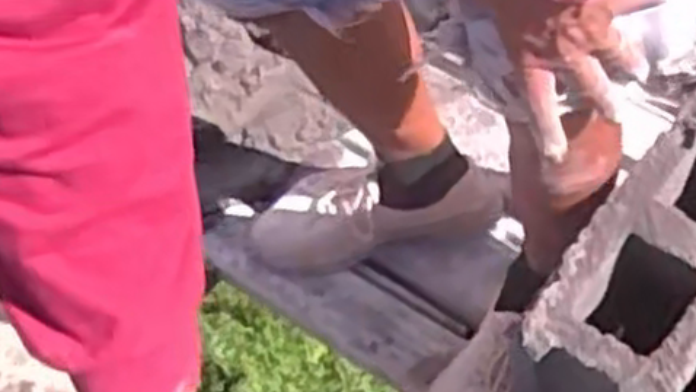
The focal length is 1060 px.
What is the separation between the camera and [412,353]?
4.073 feet

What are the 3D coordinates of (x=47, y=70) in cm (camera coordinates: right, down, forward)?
(-11.8, -5.0, 44.7)

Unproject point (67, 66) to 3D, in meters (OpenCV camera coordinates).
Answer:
(-0.111, -0.053, 0.450)

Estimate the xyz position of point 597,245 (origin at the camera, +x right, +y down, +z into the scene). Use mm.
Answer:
(200, 40, 835)

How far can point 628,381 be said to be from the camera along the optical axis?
768 millimetres

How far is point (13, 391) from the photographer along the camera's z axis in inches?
56.54

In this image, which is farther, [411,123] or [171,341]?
[411,123]

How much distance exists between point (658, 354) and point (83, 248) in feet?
1.500

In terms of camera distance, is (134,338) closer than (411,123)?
Yes

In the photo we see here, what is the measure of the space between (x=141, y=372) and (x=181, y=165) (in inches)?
3.86

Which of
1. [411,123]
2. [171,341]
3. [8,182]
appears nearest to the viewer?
[8,182]

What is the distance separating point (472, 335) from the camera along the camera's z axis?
4.058 ft

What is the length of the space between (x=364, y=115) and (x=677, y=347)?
0.424 meters

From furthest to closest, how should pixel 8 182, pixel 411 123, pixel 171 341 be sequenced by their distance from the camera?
pixel 411 123 > pixel 171 341 > pixel 8 182

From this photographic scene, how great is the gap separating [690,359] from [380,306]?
0.547 m

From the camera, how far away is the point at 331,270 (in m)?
1.271

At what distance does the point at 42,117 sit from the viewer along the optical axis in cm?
45.0

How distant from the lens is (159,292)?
1.679ft

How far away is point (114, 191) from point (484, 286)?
833 mm

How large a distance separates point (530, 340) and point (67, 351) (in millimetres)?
393

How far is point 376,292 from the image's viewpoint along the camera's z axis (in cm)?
128.0

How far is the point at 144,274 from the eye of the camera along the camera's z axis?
19.93 inches
